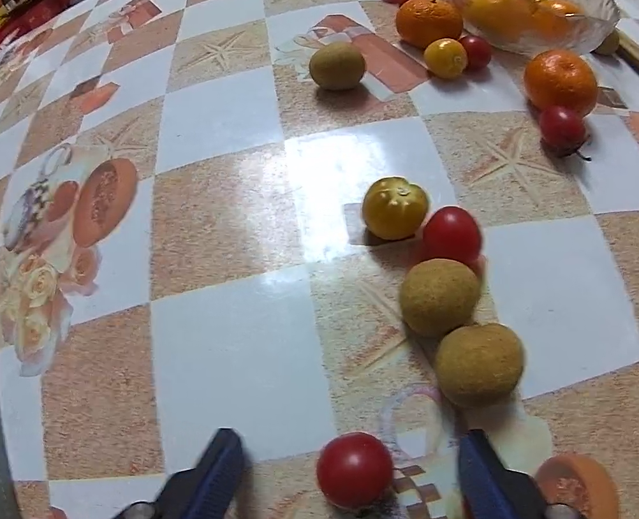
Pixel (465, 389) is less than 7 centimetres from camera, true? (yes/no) No.
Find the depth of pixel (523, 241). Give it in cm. 14.1 centimetres from the camera.
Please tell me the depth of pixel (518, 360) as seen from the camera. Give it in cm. Roughly 10.1 centimetres.
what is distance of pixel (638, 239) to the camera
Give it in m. Approximately 0.136 metres.
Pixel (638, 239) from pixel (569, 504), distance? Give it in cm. Close to 12.0 centimetres.
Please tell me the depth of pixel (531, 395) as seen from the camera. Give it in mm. 115 millimetres, roughly.
